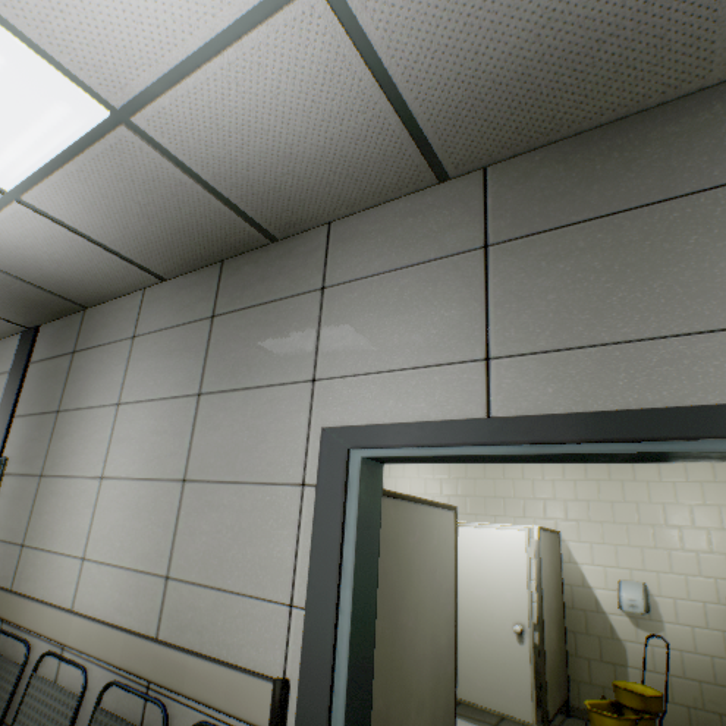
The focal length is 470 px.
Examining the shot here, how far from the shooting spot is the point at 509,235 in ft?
6.36

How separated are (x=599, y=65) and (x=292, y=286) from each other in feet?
5.06

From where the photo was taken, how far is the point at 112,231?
2.63 meters

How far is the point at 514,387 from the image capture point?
173 centimetres

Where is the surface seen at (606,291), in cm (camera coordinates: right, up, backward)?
(82, 24, -168)

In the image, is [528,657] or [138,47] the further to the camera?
[528,657]

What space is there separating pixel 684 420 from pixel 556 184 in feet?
3.28

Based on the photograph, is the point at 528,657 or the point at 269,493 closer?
the point at 269,493

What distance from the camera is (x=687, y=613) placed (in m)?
5.14

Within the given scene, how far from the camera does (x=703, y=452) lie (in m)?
1.41

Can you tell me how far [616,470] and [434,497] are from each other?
7.71ft

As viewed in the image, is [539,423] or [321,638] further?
[321,638]

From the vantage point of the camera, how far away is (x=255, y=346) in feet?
8.19

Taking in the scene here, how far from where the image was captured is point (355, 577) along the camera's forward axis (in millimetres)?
1804

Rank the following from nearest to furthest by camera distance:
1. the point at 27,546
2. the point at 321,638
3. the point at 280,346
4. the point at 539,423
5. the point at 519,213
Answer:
the point at 539,423, the point at 321,638, the point at 519,213, the point at 280,346, the point at 27,546

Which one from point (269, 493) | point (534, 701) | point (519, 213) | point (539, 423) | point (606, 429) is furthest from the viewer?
point (534, 701)

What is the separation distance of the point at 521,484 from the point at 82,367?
17.7ft

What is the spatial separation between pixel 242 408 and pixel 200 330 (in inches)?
27.5

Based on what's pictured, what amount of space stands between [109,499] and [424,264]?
2.31 meters

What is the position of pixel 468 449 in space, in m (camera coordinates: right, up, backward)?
(0.38, -0.32, -1.73)

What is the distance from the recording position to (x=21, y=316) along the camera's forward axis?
3.87 m

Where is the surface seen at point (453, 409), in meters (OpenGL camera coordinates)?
(0.34, -0.18, -1.81)

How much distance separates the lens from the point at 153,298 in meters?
3.21
